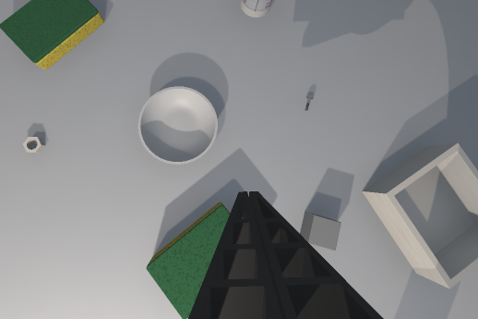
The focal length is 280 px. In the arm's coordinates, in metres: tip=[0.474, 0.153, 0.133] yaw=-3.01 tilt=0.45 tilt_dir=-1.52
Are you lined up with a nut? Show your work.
Nut: at (29, 142)
Spot straight below the gripper: (220, 185)
Offset right in the image ≈ -0.242 m
Offset up in the image ≈ 0.058 m
Image right, in the arm's axes = (cos(yaw), sin(yaw)) = (cos(-3.01), sin(-3.01)) = (-0.991, -0.131)
Image up, in the arm's axes = (-sin(yaw), cos(yaw)) = (0.131, -0.991)
Move = offset right × image right + offset up × image up = -0.242 × (-0.991, -0.131) + 0.058 × (0.131, -0.991) = (0.247, -0.026) m
Goal = tip + move = (0.474, 0.153) + (0.247, -0.026) = (0.721, 0.127) m
Distance to move = √(0.247² + (-0.026)²) = 0.248 m
Lined up (within 0.02 m)? 0.248 ≥ 0.02, so no
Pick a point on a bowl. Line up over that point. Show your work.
Bowl: at (177, 125)
Spot straight below the gripper: (220, 185)
Offset right in the image ≈ -0.056 m
Offset up in the image ≈ 0.080 m
Image right, in the arm's axes = (cos(yaw), sin(yaw)) = (cos(-3.01), sin(-3.01)) = (-0.991, -0.131)
Image up, in the arm's axes = (-sin(yaw), cos(yaw)) = (0.131, -0.991)
Move = offset right × image right + offset up × image up = -0.056 × (-0.991, -0.131) + 0.080 × (0.131, -0.991) = (0.066, -0.072) m
Goal = tip + move = (0.474, 0.153) + (0.066, -0.072) = (0.540, 0.081) m
Distance to move = √(0.066² + (-0.072)²) = 0.098 m
Already lined up (within 0.02 m)? 0.098 ≥ 0.02, so no
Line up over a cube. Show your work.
Cube: at (320, 230)
Spot straight below the gripper: (220, 185)
Offset right in the image ≈ 0.117 m
Offset up in the image ≈ -0.055 m
Image right, in the arm's axes = (cos(yaw), sin(yaw)) = (cos(-3.01), sin(-3.01)) = (-0.991, -0.131)
Image up, in the arm's axes = (-sin(yaw), cos(yaw)) = (0.131, -0.991)
Move = offset right × image right + offset up × image up = 0.117 × (-0.991, -0.131) + (-0.055) × (0.131, -0.991) = (-0.123, 0.039) m
Goal = tip + move = (0.474, 0.153) + (-0.123, 0.039) = (0.351, 0.192) m
Distance to move = √((-0.123)² + 0.039²) = 0.129 m
Already lined up (within 0.02 m)? 0.129 ≥ 0.02, so no
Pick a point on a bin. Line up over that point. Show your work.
Bin: at (433, 212)
Spot straight below the gripper: (220, 185)
Offset right in the image ≈ 0.287 m
Offset up in the image ≈ -0.042 m
Image right, in the arm's axes = (cos(yaw), sin(yaw)) = (cos(-3.01), sin(-3.01)) = (-0.991, -0.131)
Image up, in the arm's axes = (-sin(yaw), cos(yaw)) = (0.131, -0.991)
Move = offset right × image right + offset up × image up = 0.287 × (-0.991, -0.131) + (-0.042) × (0.131, -0.991) = (-0.290, 0.004) m
Goal = tip + move = (0.474, 0.153) + (-0.290, 0.004) = (0.184, 0.157) m
Distance to move = √((-0.290)² + 0.004²) = 0.290 m
Already lined up (within 0.02 m)? 0.290 ≥ 0.02, so no
